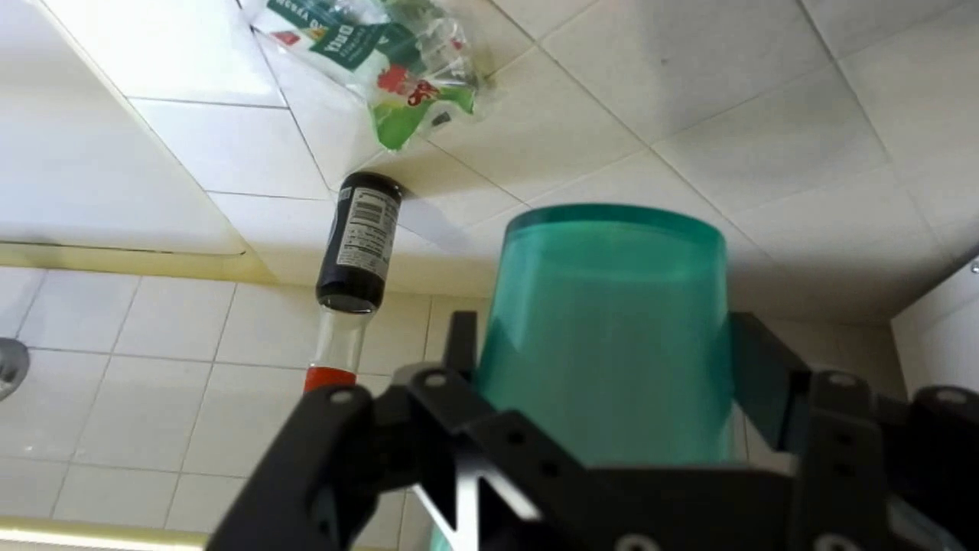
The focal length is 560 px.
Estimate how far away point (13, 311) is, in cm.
60.6
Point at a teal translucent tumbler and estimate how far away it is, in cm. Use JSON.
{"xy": [603, 360], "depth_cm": 12.9}
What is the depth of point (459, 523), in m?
0.107
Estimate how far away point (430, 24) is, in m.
0.276
